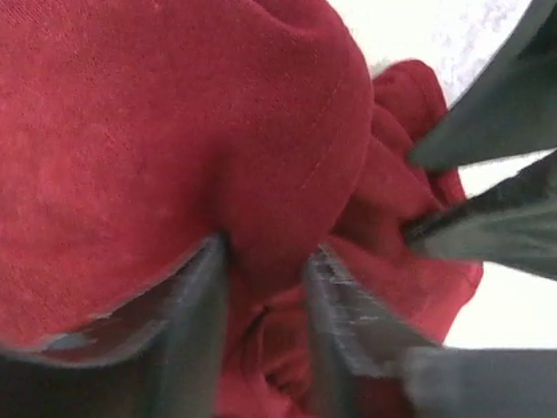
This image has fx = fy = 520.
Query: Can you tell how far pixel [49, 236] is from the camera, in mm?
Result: 166 mm
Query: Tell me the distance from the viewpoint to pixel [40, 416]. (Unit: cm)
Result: 5.0 cm
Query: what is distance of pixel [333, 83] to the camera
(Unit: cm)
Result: 14.6 cm
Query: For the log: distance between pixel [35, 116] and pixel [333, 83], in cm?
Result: 8.7 cm
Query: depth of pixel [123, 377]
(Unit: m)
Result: 0.065 m
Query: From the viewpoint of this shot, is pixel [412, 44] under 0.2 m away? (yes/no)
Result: no
